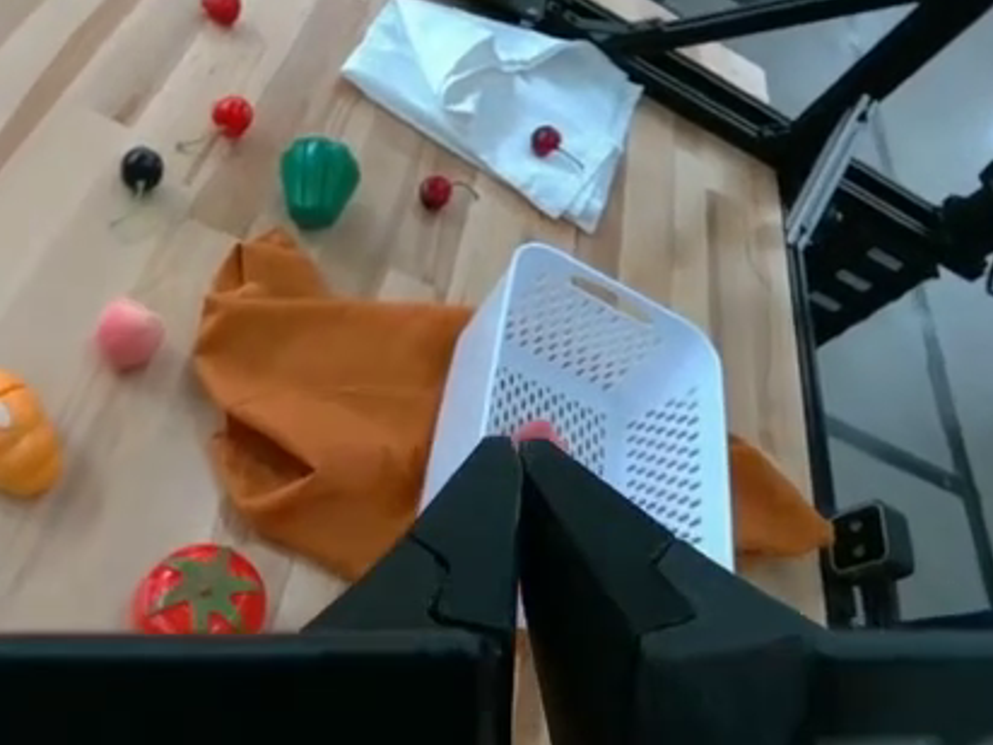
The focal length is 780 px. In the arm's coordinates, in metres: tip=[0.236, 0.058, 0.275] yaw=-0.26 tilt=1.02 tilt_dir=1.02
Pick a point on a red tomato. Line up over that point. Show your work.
Red tomato: pixel (198, 596)
Going straight down, the gripper lands at: (187, 741)
Gap right in the image ≈ -0.012 m
Gap up in the image ≈ 0.048 m
Image right, in the arm's axes = (cos(yaw), sin(yaw)) = (cos(-0.26), sin(-0.26)) = (0.966, -0.257)
Image up, in the arm's axes = (-sin(yaw), cos(yaw)) = (0.257, 0.966)
Move = gap right × image right + gap up × image up = -0.012 × (0.966, -0.257) + 0.048 × (0.257, 0.966) = (0.001, 0.049) m
Target = tip + move = (0.236, 0.058) + (0.001, 0.049) = (0.237, 0.107) m
Length of the move = √(0.001² + 0.049²) = 0.049 m
Lined up before moving (within 0.02 m)? 0.049 ≥ 0.02, so no
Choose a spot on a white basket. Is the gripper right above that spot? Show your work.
White basket: pixel (579, 358)
Going straight down, the gripper lands at: (187, 741)
Gap right in the image ≈ 0.200 m
Gap up in the image ≈ 0.235 m
Image right, in the arm's axes = (cos(yaw), sin(yaw)) = (cos(-0.26), sin(-0.26)) = (0.966, -0.257)
Image up, in the arm's axes = (-sin(yaw), cos(yaw)) = (0.257, 0.966)
Move = gap right × image right + gap up × image up = 0.200 × (0.966, -0.257) + 0.235 × (0.257, 0.966) = (0.254, 0.176) m
Target = tip + move = (0.236, 0.058) + (0.254, 0.176) = (0.490, 0.234) m
Length of the move = √(0.254² + 0.176²) = 0.309 m
Lined up (within 0.02 m)? 0.309 ≥ 0.02, so no
